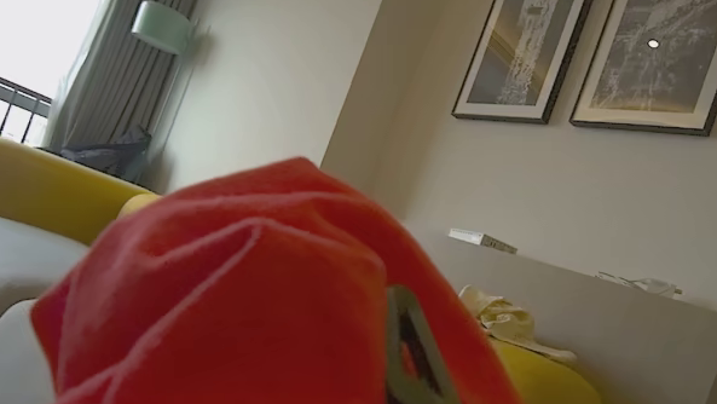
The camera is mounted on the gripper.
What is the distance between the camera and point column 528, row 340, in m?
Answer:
1.24 meters.
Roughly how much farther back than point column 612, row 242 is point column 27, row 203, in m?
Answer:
0.90 meters.
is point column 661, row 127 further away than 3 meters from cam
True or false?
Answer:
False.
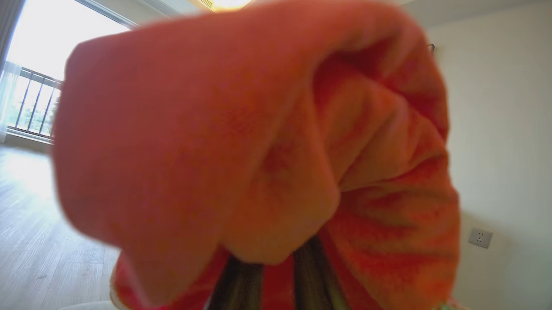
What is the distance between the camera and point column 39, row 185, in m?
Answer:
1.66 meters.
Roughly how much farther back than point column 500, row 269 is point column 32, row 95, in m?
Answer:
1.56 meters.
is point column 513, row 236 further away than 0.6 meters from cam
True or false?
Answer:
True.
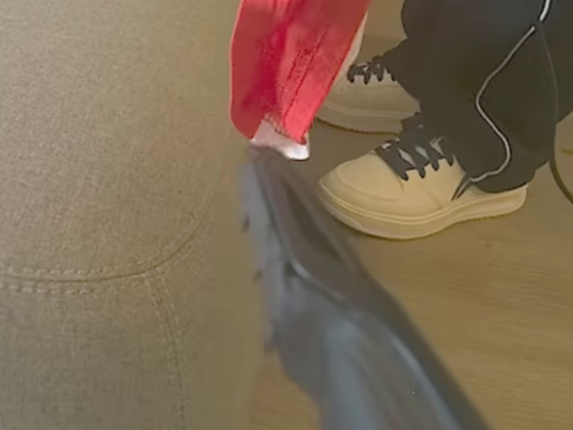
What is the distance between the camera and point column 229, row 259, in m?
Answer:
0.39 meters.
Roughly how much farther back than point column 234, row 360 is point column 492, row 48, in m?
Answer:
0.41 meters.
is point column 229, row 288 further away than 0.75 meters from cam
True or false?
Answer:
False.
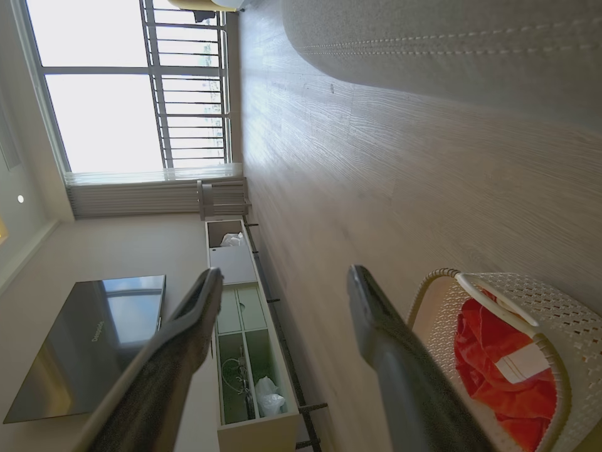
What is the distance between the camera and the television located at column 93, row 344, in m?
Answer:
1.84 meters.
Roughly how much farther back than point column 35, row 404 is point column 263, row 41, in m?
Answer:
0.49 meters.
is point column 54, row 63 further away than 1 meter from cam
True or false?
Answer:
True.
